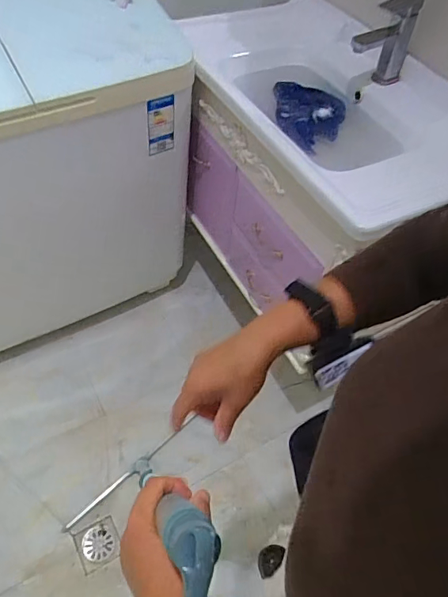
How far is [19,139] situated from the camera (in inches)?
33.60

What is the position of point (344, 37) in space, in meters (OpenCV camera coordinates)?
(0.285, -0.618, 1.066)

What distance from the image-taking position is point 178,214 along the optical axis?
1298 mm

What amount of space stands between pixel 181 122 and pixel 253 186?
0.22 meters

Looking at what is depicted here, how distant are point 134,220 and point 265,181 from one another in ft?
1.45

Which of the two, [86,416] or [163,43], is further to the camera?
[86,416]

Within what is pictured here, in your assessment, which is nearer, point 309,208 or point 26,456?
point 309,208

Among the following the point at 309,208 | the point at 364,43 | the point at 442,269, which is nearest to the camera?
the point at 442,269

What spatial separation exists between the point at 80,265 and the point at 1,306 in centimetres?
24.0

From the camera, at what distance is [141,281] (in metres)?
1.46

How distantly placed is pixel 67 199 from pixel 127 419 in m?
0.67

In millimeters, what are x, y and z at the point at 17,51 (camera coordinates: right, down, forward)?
(-425, -509, 933)

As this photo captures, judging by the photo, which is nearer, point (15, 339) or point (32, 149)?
point (32, 149)

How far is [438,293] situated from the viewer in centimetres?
45.8

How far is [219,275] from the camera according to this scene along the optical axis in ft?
5.27

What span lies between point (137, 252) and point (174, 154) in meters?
0.36

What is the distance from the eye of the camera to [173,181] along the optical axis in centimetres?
117.5

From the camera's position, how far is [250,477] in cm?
126.1

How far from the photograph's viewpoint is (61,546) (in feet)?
3.75

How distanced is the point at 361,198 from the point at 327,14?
575mm

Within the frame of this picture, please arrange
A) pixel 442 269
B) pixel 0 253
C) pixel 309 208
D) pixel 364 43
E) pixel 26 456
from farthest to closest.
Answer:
pixel 26 456
pixel 0 253
pixel 364 43
pixel 309 208
pixel 442 269

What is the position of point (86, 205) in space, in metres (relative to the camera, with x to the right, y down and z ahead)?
(-0.331, -0.226, 1.097)

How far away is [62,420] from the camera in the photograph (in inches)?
52.97
